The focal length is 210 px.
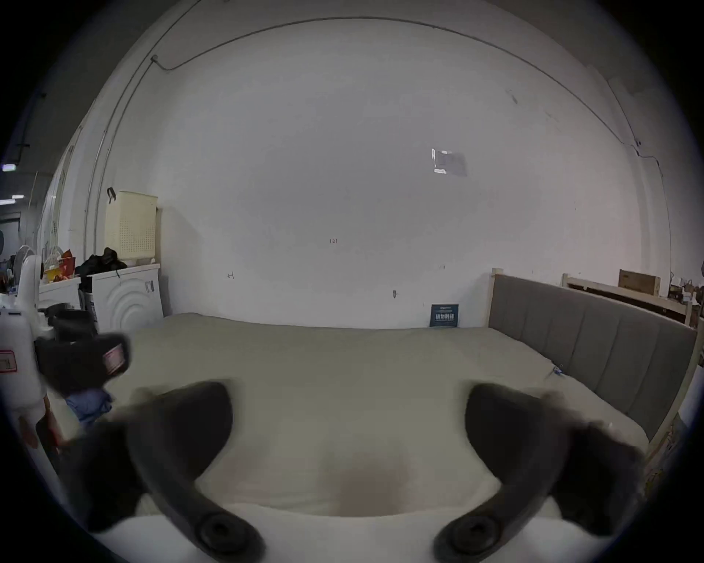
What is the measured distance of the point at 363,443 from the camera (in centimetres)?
35.5

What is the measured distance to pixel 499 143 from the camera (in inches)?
38.03

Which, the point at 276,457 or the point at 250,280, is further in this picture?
the point at 250,280

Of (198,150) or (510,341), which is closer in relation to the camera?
(510,341)

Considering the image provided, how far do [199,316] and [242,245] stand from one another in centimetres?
54.9

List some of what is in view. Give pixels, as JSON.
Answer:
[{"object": "crumpled blue cloth", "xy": [89, 405]}]

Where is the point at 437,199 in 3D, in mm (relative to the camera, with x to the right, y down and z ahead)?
(481, -463, 1048)

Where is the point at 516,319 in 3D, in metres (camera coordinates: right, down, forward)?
(0.779, 0.177, 0.777)

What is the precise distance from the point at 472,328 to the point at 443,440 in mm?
828

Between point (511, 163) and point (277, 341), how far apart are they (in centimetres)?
176.8

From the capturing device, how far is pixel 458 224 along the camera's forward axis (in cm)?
106.1

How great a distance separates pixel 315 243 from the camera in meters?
1.096

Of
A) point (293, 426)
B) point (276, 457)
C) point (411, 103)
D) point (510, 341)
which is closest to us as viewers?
point (276, 457)

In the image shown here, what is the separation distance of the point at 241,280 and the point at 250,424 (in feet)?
3.066

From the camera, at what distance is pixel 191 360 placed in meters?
0.593

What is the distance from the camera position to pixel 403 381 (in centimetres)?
58.8

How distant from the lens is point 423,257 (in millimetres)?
1092

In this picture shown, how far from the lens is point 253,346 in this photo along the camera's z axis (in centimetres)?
79.7
